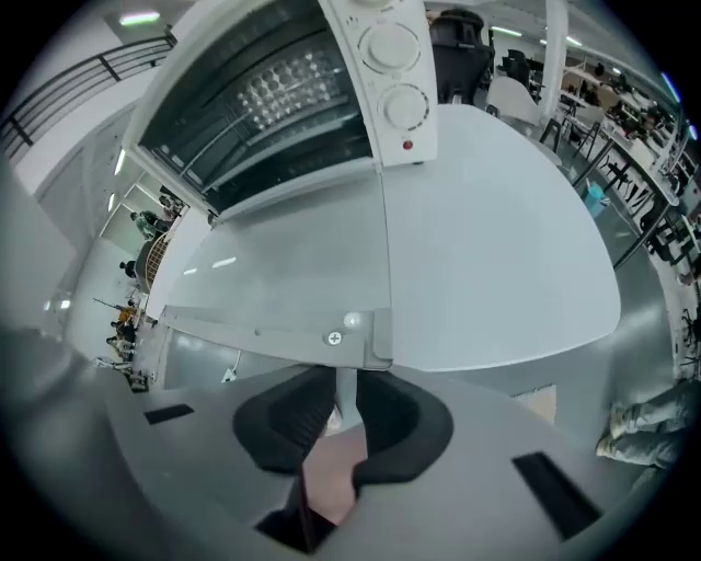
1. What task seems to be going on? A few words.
Operating a toaster oven
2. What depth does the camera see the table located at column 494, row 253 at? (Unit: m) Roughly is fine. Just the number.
0.13
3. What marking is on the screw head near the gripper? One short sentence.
The screw head has a cross-shaped recess.
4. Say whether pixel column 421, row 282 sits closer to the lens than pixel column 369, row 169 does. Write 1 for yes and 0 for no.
1
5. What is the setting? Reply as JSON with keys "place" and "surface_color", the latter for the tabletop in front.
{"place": "large indoor workspace", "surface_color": "white"}
